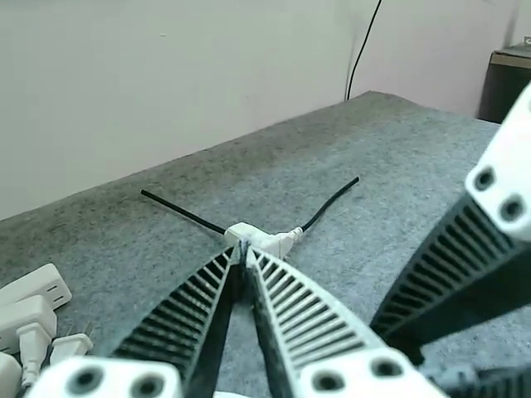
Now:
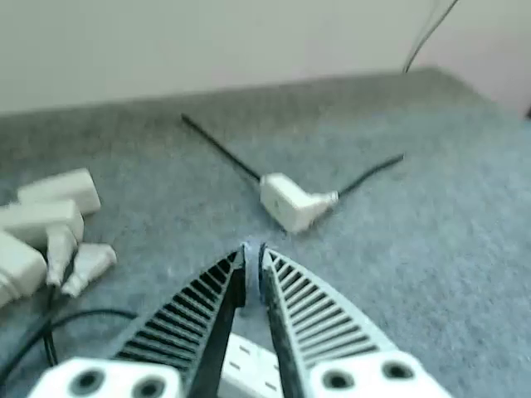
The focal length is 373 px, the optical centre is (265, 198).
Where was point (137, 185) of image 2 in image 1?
[106, 267]
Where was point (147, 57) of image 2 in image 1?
[99, 146]
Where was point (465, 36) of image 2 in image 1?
[393, 59]
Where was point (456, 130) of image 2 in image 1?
[404, 143]
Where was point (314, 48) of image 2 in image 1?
[256, 102]
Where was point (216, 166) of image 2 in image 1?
[183, 230]
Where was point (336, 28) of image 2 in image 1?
[271, 80]
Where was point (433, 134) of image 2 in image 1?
[383, 152]
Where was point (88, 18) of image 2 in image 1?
[35, 124]
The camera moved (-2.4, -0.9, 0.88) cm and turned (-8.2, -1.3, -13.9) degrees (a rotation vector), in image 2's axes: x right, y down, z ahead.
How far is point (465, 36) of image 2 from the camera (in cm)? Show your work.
Match in image 1: (393, 59)
Lens distortion: small
With the camera's turn undone = (393, 59) rotated by (8.2, 1.3, 13.9) degrees = (449, 33)
Parallax in x = 449 - 465 = -16 px
Pixels from centre = 449 - 265 = 184 px
Depth = (focal length * move right - pixels from centre * move ahead) / parallax = (373 * (-2.4) - 184 * 0.88) / (-16) = (-895.2 - 161.92) / (-16) = -1057.12 / (-16) = 66.1 cm
